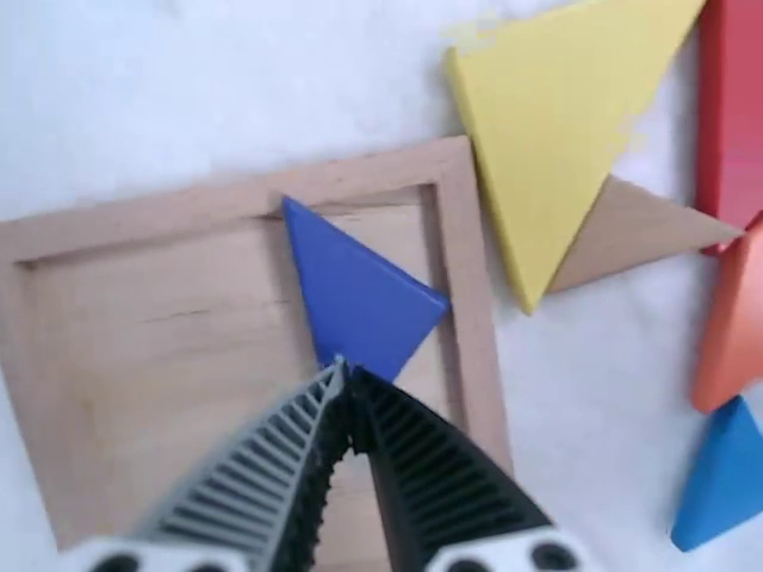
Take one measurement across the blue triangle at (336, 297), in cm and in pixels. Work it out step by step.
Real size ≈ 2.5 cm
Edges: (312, 336), (368, 249)
Size in pixels = √((368 − 312)² + (336 − 249)²) = 103 px
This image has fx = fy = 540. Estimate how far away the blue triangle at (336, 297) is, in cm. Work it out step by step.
Distance from the camera = focal length × real size / size in pixels = 540 × 2.5 / 103 = 13.1 cm
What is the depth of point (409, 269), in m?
0.129
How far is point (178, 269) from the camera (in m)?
0.128
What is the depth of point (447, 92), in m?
0.119
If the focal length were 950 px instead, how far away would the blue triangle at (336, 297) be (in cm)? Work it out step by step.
Distance from the camera = focal length × real size / size in pixels = 950 × 2.5 / 103 = 23.1 cm
